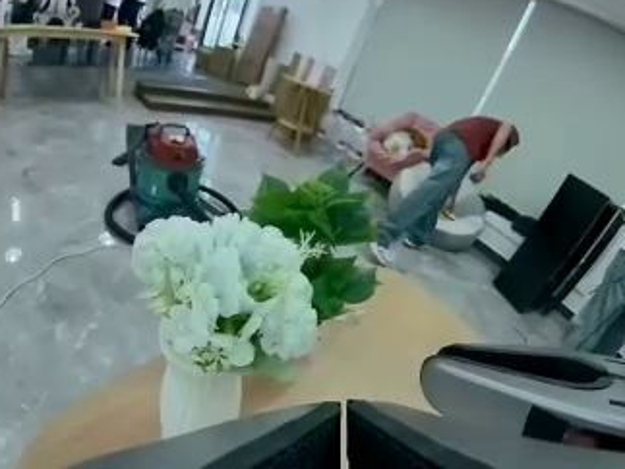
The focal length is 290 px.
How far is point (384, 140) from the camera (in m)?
2.74
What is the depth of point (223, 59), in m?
4.08
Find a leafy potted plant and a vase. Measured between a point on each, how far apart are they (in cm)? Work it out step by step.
Leafy potted plant: pixel (318, 212), depth: about 34.8 cm
Vase: pixel (198, 398), depth: about 22.6 cm
Gap across the image: about 20.1 cm
Depth gap = 34.8 - 22.6 = 12.2 cm
Straight-line distance = sqrt(gap across the image^2 + depth gap^2) = sqrt(20.1^2 + 12.2^2) = 23.5 cm
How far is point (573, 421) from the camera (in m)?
0.08
